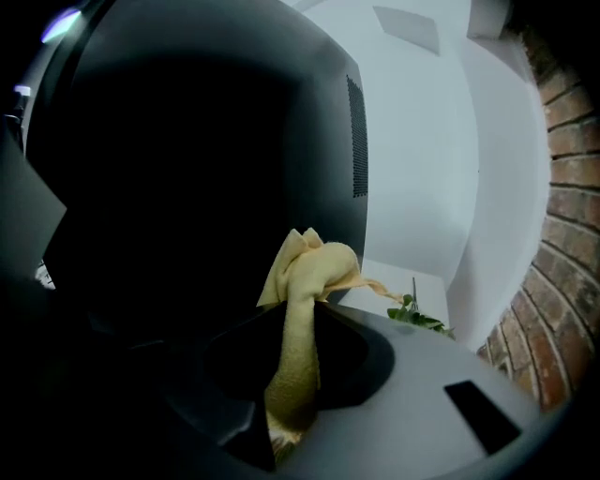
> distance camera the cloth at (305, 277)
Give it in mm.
100 mm.
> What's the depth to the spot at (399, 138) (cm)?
33.6 cm.
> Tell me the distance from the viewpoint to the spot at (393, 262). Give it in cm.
45.0 cm.
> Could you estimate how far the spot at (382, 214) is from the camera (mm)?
450 mm.
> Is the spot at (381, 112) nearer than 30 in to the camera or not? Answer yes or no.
Yes.
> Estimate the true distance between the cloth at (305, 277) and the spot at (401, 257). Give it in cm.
47.4 cm.
